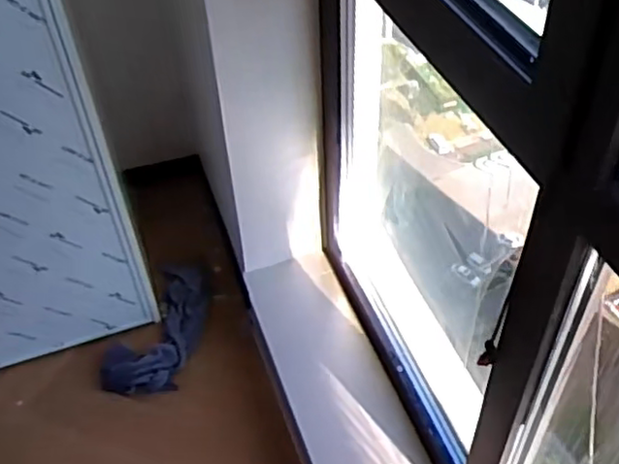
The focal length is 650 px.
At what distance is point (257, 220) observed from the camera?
151.0 cm

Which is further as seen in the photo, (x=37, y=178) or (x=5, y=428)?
(x=5, y=428)

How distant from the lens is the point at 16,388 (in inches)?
62.11

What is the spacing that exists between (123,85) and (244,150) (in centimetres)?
37.6

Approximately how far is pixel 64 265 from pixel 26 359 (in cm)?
25.1

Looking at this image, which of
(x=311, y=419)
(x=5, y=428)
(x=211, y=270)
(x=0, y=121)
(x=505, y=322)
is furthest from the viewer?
(x=211, y=270)

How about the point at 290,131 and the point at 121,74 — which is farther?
the point at 121,74

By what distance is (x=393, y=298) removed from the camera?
1.473 m

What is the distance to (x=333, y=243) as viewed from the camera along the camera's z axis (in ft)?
5.114

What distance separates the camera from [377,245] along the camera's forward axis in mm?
1516

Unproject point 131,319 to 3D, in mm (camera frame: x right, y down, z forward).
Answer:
(-404, 204, 1661)

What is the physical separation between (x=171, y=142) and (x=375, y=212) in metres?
0.607

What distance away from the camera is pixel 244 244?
1.532m

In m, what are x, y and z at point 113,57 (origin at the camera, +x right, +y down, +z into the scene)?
(-0.412, -0.381, 1.503)

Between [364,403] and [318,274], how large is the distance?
1.133 ft

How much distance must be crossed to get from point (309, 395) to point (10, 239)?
0.654 metres

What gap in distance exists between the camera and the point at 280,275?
1592 mm

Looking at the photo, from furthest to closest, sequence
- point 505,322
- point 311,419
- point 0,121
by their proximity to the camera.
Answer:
point 311,419 → point 0,121 → point 505,322

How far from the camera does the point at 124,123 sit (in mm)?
1617

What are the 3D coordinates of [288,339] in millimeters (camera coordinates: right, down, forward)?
(-36, 236, 1494)

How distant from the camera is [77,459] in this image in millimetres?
1461

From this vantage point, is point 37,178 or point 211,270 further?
point 211,270

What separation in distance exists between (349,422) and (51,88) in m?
0.820
